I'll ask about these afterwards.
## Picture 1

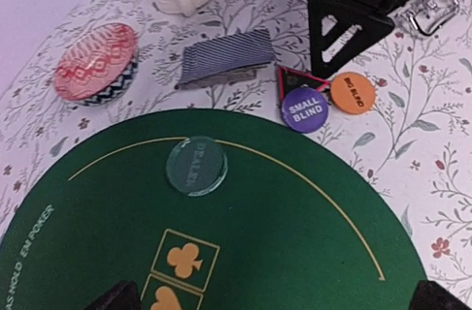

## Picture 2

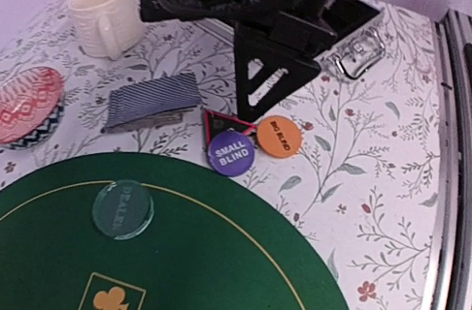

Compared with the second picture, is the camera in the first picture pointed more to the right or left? left
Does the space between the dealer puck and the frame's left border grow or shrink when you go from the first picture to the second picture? shrink
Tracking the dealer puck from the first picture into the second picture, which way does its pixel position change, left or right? left
